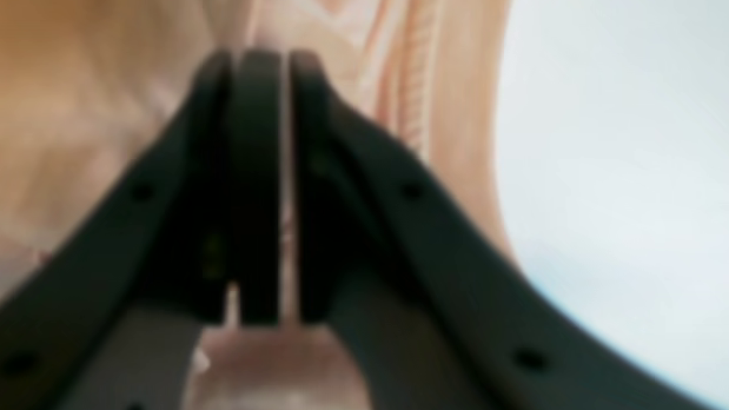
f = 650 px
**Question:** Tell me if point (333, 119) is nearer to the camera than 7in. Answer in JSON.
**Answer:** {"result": true}

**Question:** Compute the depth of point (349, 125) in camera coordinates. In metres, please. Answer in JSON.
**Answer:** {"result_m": 0.096}

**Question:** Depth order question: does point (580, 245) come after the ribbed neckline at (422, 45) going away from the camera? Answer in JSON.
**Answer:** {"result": true}

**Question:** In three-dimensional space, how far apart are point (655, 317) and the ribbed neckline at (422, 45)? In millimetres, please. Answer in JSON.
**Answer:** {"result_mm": 95}

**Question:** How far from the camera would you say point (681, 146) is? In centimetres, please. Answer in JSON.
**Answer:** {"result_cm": 16.3}

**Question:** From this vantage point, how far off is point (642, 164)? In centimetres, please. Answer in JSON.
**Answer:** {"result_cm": 16.3}

